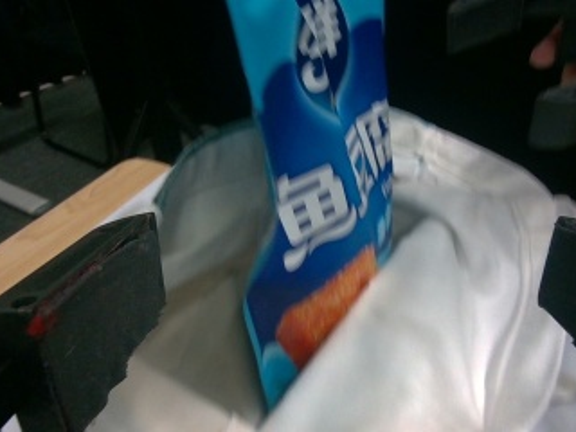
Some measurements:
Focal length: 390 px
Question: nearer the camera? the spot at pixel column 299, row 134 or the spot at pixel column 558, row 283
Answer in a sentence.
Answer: Between the spot at pixel column 299, row 134 and the spot at pixel column 558, row 283, the one more in the foreground is the spot at pixel column 558, row 283.

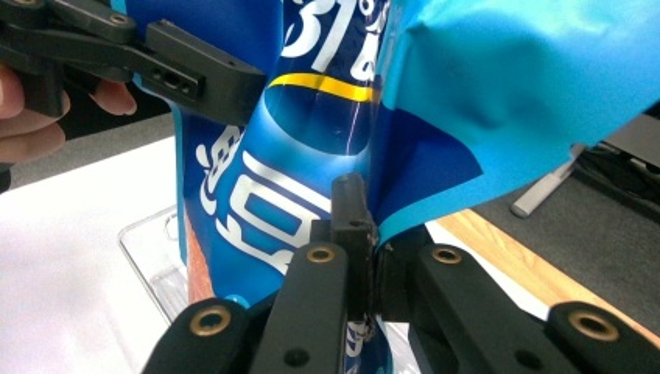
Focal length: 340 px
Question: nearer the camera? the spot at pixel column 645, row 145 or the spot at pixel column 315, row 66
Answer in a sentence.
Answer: Between the spot at pixel column 645, row 145 and the spot at pixel column 315, row 66, the one more in the foreground is the spot at pixel column 315, row 66.

